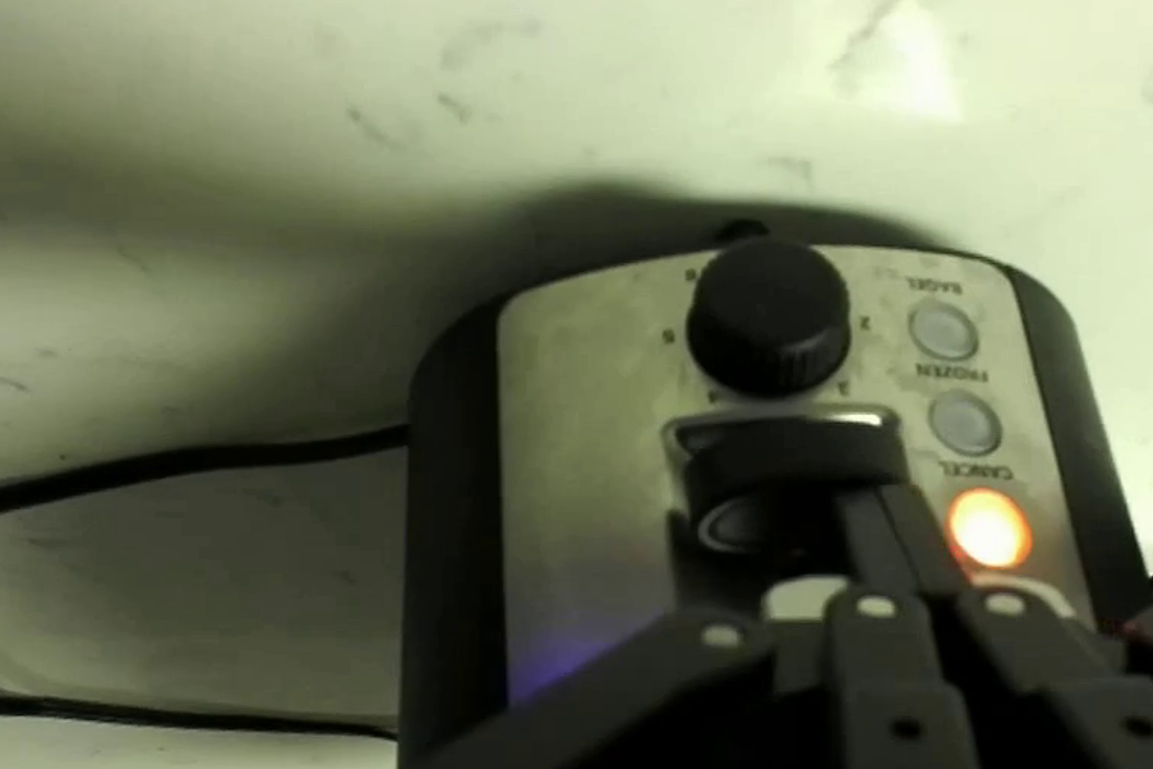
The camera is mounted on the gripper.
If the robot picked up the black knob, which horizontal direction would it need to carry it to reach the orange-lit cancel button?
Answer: right
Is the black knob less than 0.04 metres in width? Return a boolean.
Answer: True
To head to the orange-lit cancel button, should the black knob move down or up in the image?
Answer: down
